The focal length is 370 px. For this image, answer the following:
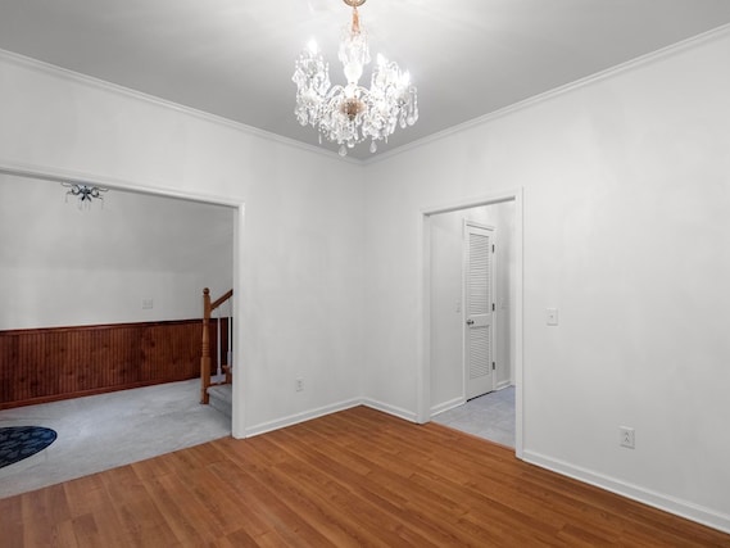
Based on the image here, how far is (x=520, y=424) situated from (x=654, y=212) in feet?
6.03

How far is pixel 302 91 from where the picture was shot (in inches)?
77.0

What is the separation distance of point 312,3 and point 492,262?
3.87 meters

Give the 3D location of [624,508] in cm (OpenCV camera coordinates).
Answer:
(163, 148, 231)

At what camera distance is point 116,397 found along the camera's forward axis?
475 centimetres

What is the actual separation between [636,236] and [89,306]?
6.03 m

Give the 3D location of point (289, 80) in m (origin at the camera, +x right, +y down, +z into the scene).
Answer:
(-0.56, -1.43, 2.72)

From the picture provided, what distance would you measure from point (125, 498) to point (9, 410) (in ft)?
10.0

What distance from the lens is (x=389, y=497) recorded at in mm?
2462

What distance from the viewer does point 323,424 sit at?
3791 mm

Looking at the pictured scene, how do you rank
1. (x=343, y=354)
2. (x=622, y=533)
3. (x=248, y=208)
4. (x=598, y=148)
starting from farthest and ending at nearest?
1. (x=343, y=354)
2. (x=248, y=208)
3. (x=598, y=148)
4. (x=622, y=533)

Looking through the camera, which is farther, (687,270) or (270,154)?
(270,154)

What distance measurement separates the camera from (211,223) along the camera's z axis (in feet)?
20.0

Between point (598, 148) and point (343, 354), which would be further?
point (343, 354)

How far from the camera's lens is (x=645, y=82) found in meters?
2.44

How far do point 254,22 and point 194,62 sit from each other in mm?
653

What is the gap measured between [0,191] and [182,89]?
11.2 ft

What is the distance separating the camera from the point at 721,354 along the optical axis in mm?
2142

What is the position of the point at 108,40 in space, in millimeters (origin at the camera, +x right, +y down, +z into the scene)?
(-1581, -1438, 2287)

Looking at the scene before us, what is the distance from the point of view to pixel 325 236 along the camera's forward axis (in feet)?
13.5

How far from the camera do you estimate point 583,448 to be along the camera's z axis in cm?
266

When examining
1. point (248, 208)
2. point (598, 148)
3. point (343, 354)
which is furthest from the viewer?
point (343, 354)

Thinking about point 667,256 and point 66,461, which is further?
point 66,461
